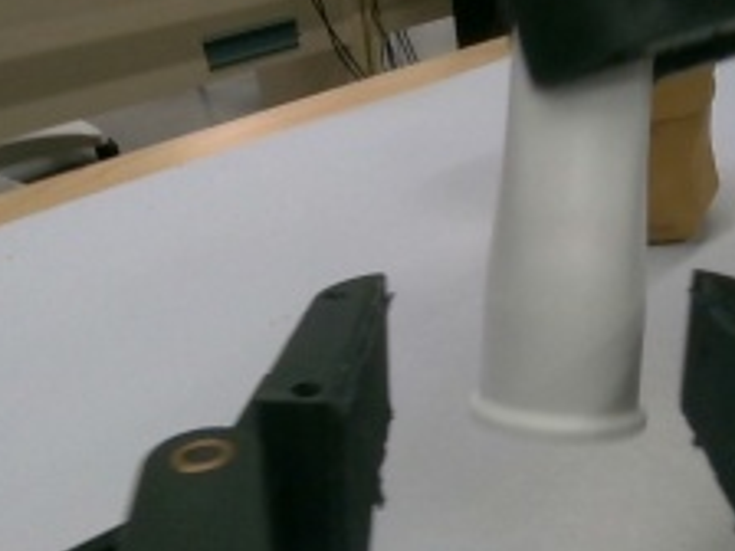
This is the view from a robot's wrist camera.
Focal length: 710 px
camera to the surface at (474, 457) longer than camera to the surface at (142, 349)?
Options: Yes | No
No
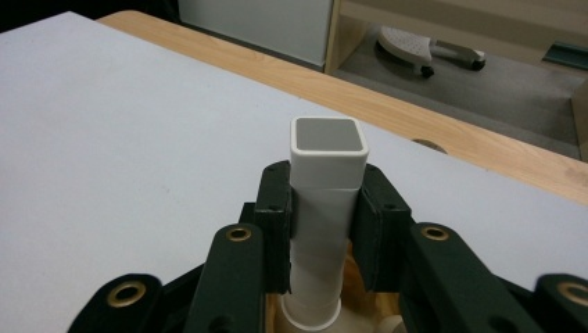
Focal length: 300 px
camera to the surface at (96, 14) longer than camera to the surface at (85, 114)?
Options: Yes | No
Yes
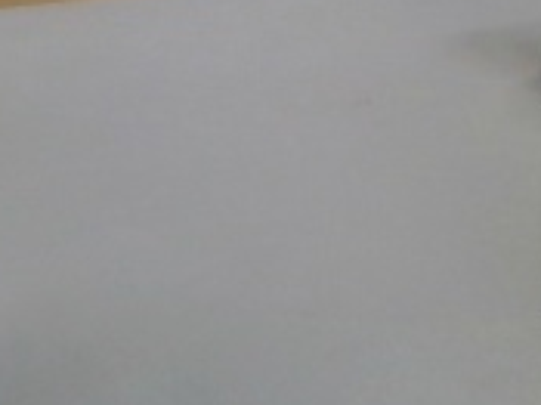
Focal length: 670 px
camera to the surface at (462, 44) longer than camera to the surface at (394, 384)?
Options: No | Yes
Yes
